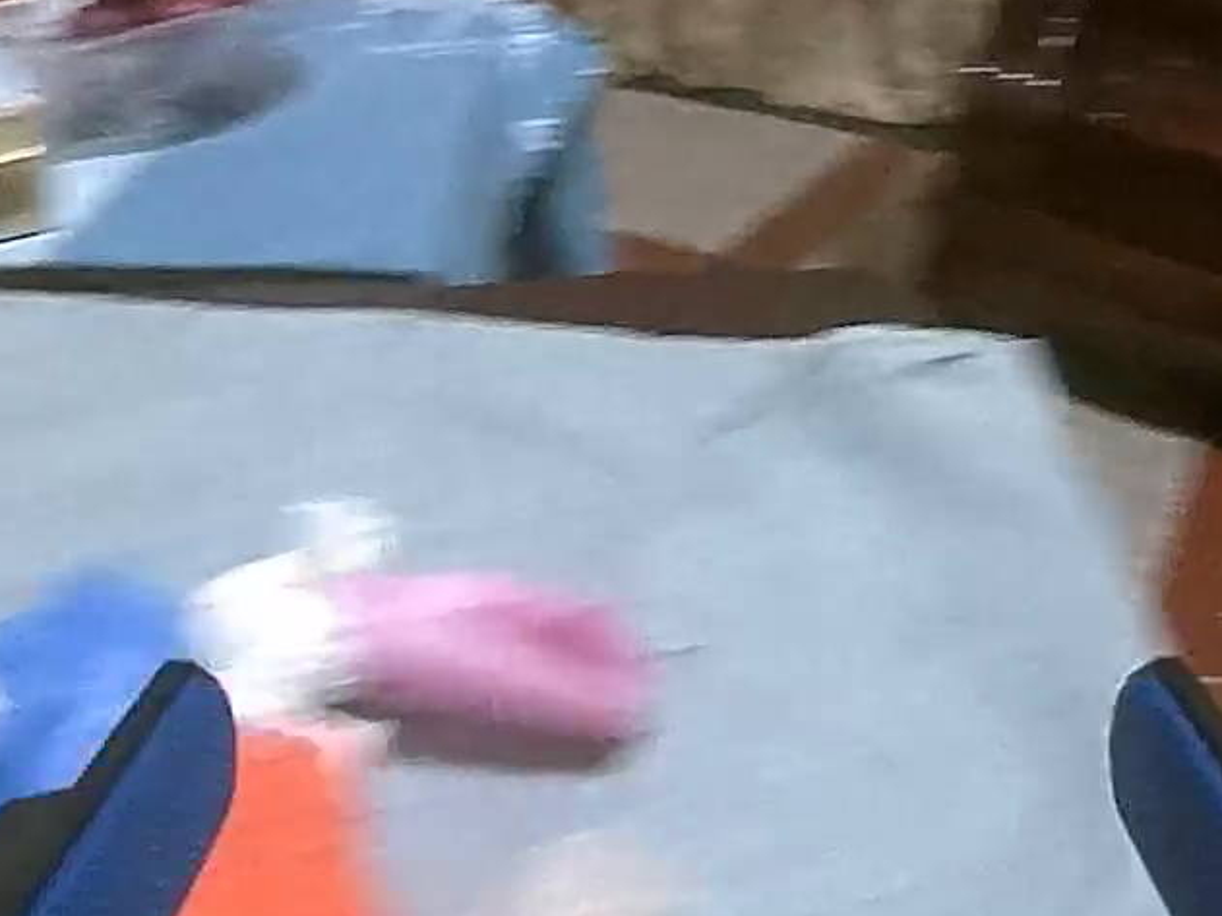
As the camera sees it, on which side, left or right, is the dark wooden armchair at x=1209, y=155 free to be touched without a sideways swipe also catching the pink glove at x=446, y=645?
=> right
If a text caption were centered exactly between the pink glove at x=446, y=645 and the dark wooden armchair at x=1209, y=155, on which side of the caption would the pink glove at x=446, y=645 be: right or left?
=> left
